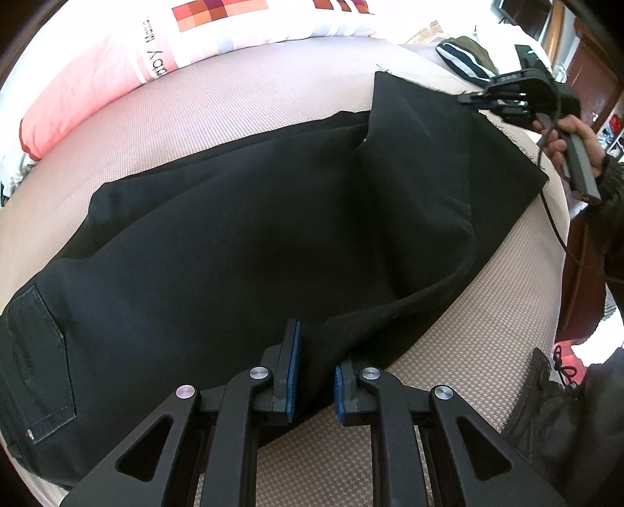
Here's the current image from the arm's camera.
[request] From the surface at [304, 89], how far is the surface at [157, 141]? No need to be exact.
[reply] 7 in.
[request] From the surface at [175, 343], how far is the surface at [379, 207]? No need to be exact.
[reply] 6 in.
[request] From the surface at [286, 138], how far is the surface at [465, 134]? No need to be exact.
[reply] 8 in.
[request] Estimate depth: the surface at [304, 89]. No need to be exact.
[reply] 10 in.
[request] Please tell me the depth of the surface at [175, 343] as seen from the camera. No need to be exact.
[reply] 5 in.
